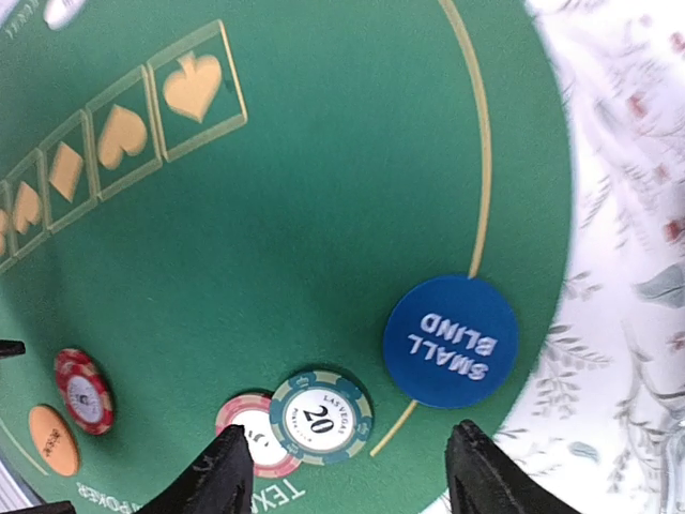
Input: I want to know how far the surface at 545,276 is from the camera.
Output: 4.7 in.
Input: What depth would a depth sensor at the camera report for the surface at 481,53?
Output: 4.9 in.
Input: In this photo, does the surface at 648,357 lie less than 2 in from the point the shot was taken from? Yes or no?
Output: No.
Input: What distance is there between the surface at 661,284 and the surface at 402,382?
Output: 4.7 in.
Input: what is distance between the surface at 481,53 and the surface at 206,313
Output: 6.0 in.
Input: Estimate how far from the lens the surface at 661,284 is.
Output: 4.5 in.
